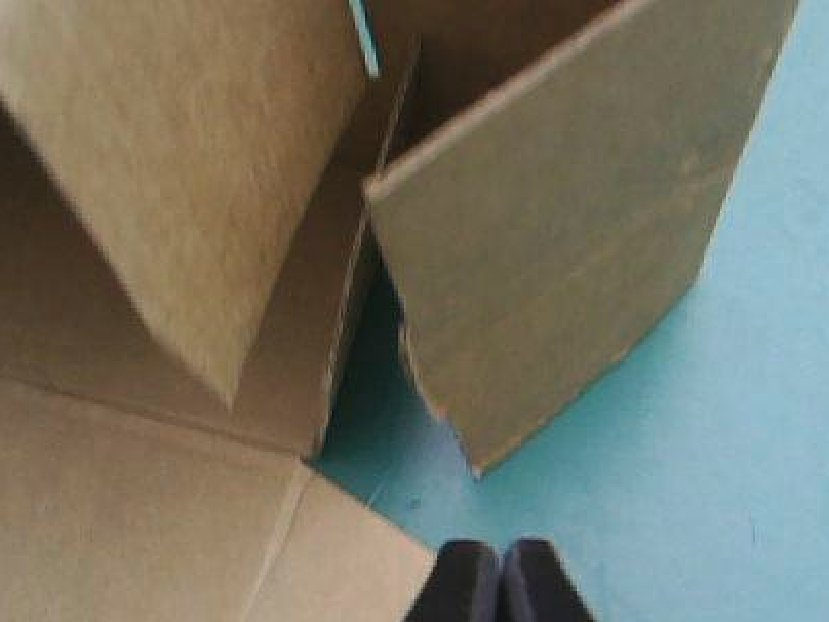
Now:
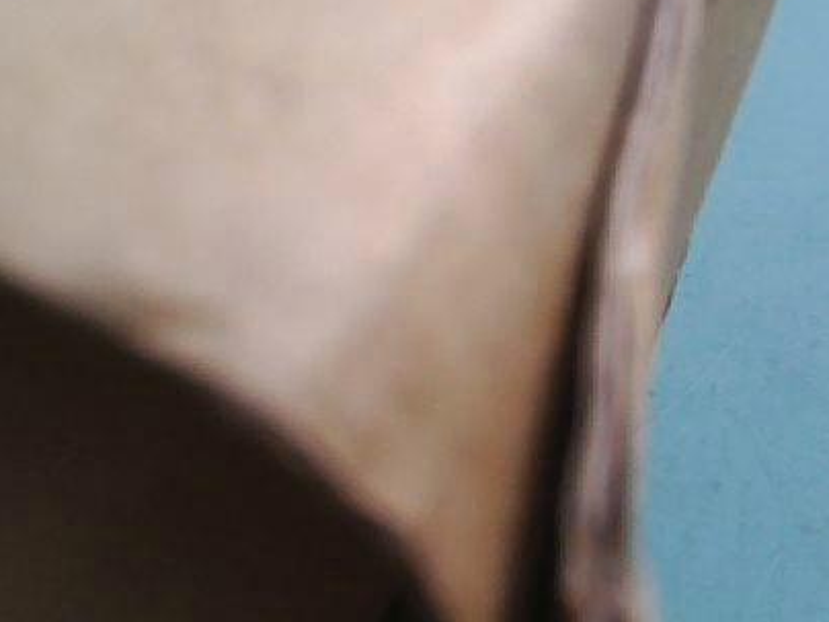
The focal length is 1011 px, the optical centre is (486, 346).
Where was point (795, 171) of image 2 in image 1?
out of view
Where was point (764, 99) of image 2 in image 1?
out of view
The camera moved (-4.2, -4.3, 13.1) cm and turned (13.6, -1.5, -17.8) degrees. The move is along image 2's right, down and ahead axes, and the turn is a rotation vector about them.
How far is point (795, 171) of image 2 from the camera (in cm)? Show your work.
Match in image 1: out of view, so can't triangulate
Depth ~ 29.7 cm
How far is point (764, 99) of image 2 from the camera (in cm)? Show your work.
Match in image 1: out of view, so can't triangulate
Depth ~ 31.3 cm
